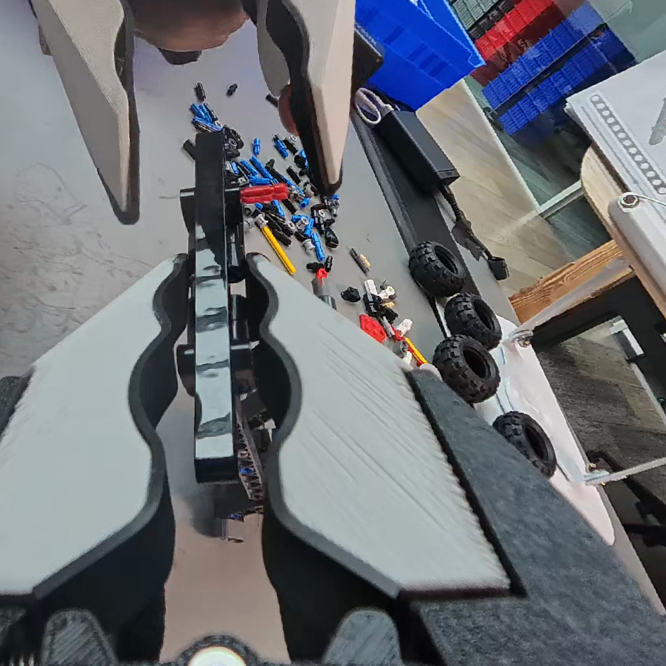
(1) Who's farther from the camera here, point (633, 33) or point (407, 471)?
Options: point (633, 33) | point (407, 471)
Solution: point (633, 33)
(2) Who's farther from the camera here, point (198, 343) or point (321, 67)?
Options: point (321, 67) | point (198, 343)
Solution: point (321, 67)
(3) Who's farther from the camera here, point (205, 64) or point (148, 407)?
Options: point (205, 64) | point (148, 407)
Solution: point (205, 64)
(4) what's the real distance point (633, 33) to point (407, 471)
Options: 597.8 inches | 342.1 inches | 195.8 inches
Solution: 195.8 inches
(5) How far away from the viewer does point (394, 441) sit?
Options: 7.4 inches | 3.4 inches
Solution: 3.4 inches
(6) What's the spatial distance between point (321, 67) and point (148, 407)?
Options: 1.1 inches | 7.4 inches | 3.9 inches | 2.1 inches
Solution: 3.9 inches
